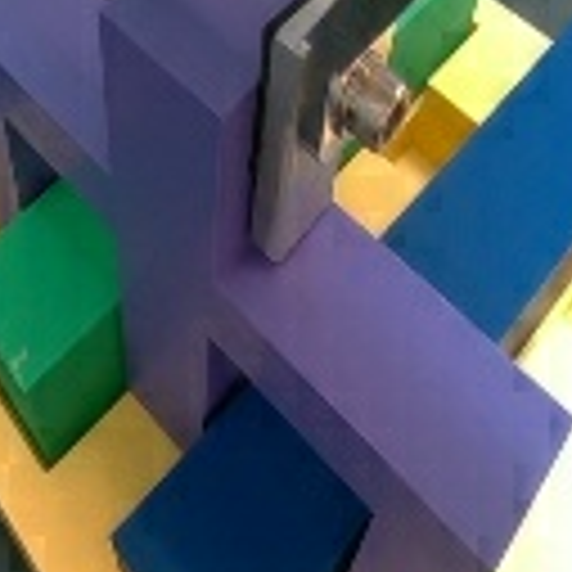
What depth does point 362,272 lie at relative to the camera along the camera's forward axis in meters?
0.145

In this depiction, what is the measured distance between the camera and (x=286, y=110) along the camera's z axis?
114 mm

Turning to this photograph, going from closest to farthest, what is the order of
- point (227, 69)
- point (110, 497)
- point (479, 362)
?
point (227, 69) → point (479, 362) → point (110, 497)

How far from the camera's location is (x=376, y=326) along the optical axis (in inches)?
5.49

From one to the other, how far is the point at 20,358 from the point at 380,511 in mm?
94

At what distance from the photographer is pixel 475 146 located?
216 mm

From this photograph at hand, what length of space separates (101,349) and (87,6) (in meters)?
0.067

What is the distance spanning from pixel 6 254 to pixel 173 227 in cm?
7.2

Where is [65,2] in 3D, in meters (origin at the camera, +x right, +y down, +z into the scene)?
(-0.056, -0.054, 0.172)

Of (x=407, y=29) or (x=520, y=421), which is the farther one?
(x=407, y=29)

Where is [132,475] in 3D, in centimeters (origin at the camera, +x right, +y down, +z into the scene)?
(-4.2, 3.9, 19.0)

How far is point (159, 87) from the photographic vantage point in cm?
12.0

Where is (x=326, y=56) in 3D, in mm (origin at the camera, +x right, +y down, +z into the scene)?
(6, -27, 111)

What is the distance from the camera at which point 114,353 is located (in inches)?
7.55

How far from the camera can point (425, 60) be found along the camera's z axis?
0.262 meters

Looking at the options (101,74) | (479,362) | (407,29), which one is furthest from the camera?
(407,29)

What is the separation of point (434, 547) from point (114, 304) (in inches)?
3.67

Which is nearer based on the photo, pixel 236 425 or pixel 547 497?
pixel 236 425

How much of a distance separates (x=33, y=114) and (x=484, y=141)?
0.426 feet

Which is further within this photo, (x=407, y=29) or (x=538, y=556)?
(x=407, y=29)

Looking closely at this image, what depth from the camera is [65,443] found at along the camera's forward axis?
19.4cm

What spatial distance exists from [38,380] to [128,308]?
0.087 feet

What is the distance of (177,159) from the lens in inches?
4.96
